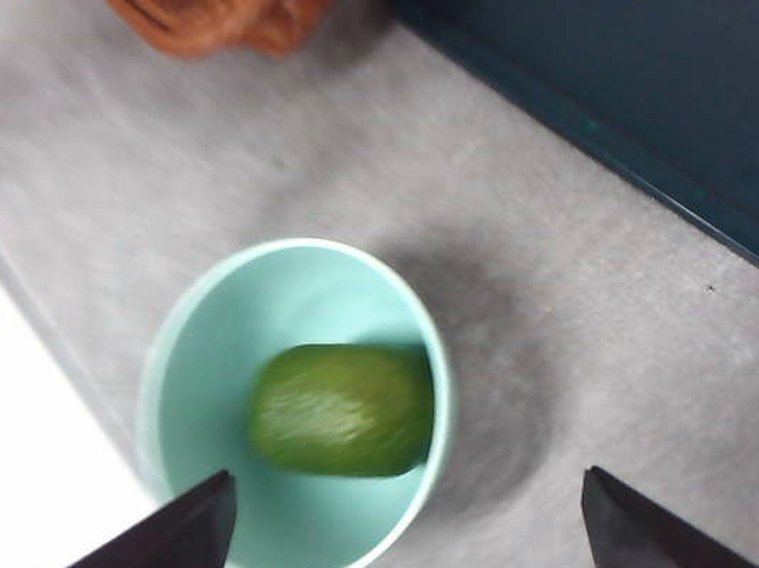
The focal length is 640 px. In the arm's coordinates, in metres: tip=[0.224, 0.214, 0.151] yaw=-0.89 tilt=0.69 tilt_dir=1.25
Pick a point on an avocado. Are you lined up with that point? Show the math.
Avocado: pixel (342, 410)
Where the gripper would land if lowered vertically: (548, 479)
Gap right in the picture ≈ -0.060 m
Gap up in the picture ≈ 0.023 m
Picture right, in the arm's axes = (cos(yaw), sin(yaw)) = (cos(-0.89), sin(-0.89)) = (0.629, -0.777)
Picture up, in the arm's axes = (-sin(yaw), cos(yaw)) = (0.777, 0.629)
Move = gap right × picture right + gap up × picture up = -0.060 × (0.629, -0.777) + 0.023 × (0.777, 0.629) = (-0.020, 0.061) m
New position = tip + move = (0.224, 0.214) + (-0.020, 0.061) = (0.204, 0.275) m
Length of the move = √((-0.020)² + 0.061²) = 0.064 m
Lined up (within 0.02 m)? 0.064 ≥ 0.02, so no
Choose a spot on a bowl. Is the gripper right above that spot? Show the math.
Bowl: pixel (229, 341)
Where the gripper would land if lowered vertically: (548, 479)
Gap right in the picture ≈ -0.117 m
Gap up in the picture ≈ 0.052 m
Picture right, in the arm's axes = (cos(yaw), sin(yaw)) = (cos(-0.89), sin(-0.89)) = (0.629, -0.777)
Picture up, in the arm's axes = (-sin(yaw), cos(yaw)) = (0.777, 0.629)
Move = gap right × picture right + gap up × picture up = -0.117 × (0.629, -0.777) + 0.052 × (0.777, 0.629) = (-0.033, 0.124) m
New position = tip + move = (0.224, 0.214) + (-0.033, 0.124) = (0.191, 0.338) m
Length of the move = √((-0.033)² + 0.124²) = 0.128 m
Lined up (within 0.02 m)? 0.128 ≥ 0.02, so no
